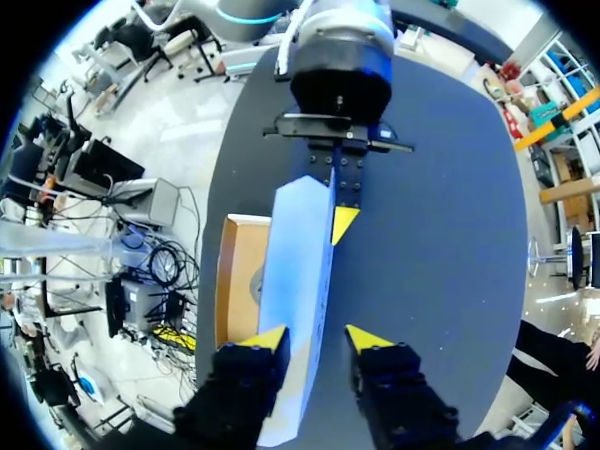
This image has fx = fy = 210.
measured depth of pixel (323, 178) (m): 0.172
distance between pixel (155, 120) and pixel (441, 197) (m): 2.072
direct distance pixel (410, 340)–pixel (313, 421) (m): 0.226
estimated 3D distance, pixel (269, 81) to pixel (371, 206) (m): 0.341
pixel (410, 340) camera depth (m): 0.265
range to pixel (371, 206) (m): 0.309
pixel (155, 120) camera range (m): 1.364
